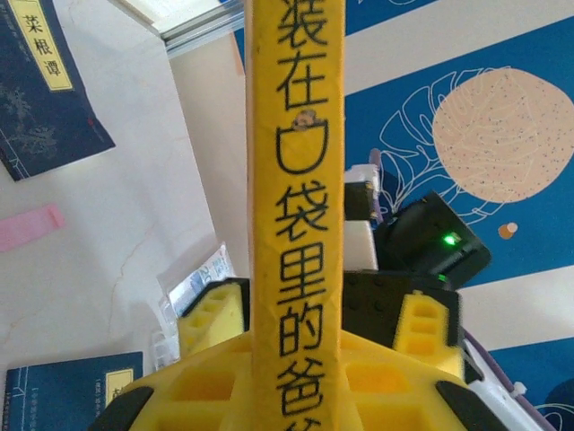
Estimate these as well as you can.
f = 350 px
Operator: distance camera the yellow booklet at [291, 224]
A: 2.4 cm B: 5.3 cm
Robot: B
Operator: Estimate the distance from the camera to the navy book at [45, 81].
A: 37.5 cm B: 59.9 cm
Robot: A
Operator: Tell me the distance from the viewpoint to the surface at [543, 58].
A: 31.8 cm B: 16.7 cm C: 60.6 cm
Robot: C
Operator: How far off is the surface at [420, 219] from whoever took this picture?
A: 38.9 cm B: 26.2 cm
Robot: B
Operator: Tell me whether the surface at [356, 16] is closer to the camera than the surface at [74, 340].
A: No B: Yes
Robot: A
